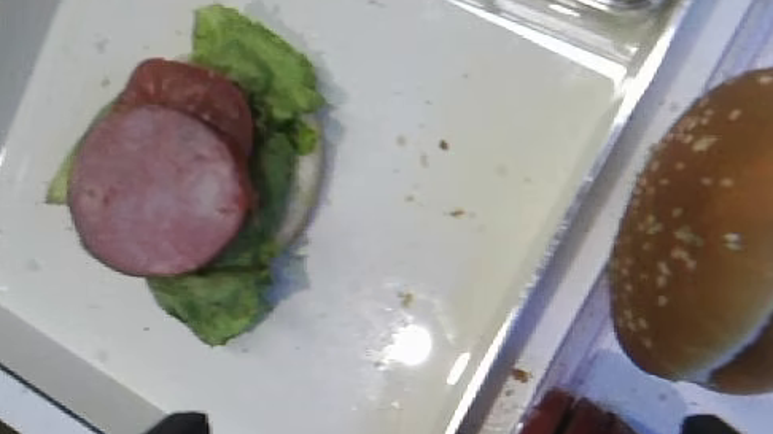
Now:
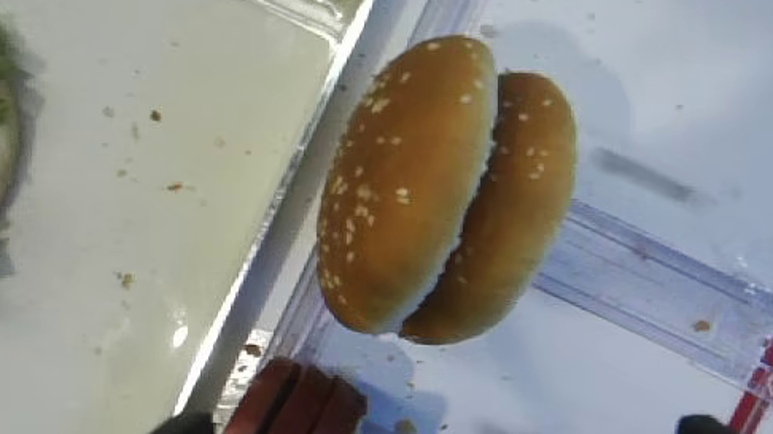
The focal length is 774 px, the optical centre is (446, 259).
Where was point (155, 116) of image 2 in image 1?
[443, 146]
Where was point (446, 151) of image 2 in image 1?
out of view
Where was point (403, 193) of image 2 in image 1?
[732, 238]
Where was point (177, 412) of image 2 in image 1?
[450, 431]
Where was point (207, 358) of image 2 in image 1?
[482, 382]
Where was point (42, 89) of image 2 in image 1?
[343, 119]
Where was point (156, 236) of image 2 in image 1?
[437, 259]
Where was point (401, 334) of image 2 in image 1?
[702, 383]
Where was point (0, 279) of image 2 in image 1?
[297, 291]
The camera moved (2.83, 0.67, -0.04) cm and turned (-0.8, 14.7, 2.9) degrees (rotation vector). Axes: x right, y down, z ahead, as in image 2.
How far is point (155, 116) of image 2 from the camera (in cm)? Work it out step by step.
Match in image 1: (443, 146)
Lens distortion: small
Corrected for the turn = (443, 146) rotated by (0.8, -14.7, -2.9) degrees = (233, 136)
Disparity in x = 233 - 155 = 78 px
Pixels from centre = 233 - 446 = -213 px
Depth = (focal length * move right - pixels from centre * move ahead) / disparity = (774 * 2.83 - (-213) * (-0.04)) / 78 = (2190.42 - 8.52) / 78 = 2181.9 / 78 = 28.0 cm
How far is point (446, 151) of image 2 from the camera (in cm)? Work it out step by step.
Match in image 1: out of view, so can't triangulate
Depth by eye ~ 18.9 cm
